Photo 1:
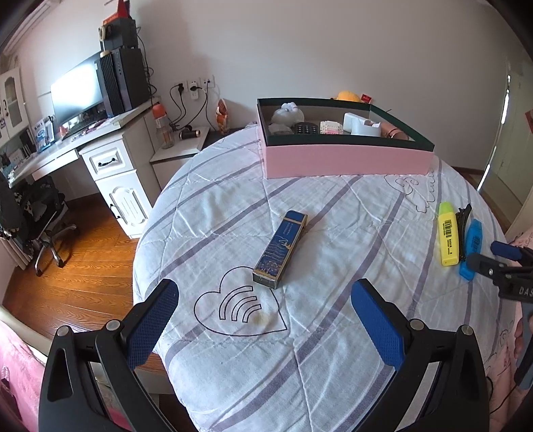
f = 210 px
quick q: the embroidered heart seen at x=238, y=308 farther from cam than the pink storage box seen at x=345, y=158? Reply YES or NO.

NO

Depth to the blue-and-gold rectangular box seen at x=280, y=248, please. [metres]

0.170 meters

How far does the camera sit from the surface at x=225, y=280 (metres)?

0.162 meters

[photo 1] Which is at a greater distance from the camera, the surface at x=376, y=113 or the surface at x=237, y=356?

the surface at x=376, y=113

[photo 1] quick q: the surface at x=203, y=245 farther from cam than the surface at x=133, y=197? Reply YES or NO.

NO

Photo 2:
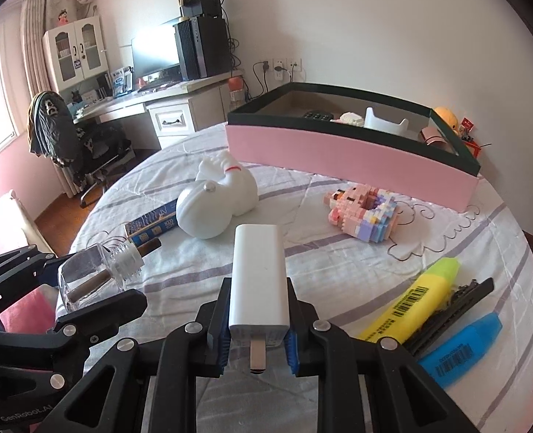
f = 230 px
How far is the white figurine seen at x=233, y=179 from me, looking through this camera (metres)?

0.167 meters

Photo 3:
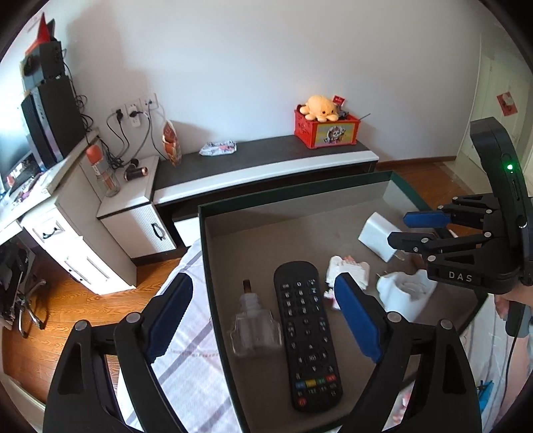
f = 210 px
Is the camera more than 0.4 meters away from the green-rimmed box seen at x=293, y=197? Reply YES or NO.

NO

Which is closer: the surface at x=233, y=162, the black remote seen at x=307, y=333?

the black remote seen at x=307, y=333

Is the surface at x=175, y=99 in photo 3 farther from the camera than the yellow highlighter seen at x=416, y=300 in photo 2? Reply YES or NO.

YES

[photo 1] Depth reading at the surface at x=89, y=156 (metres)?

0.715 meters

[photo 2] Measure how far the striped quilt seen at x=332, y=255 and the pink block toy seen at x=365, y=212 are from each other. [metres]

0.040 meters

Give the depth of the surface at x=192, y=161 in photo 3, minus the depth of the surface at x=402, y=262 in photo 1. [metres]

0.822 meters

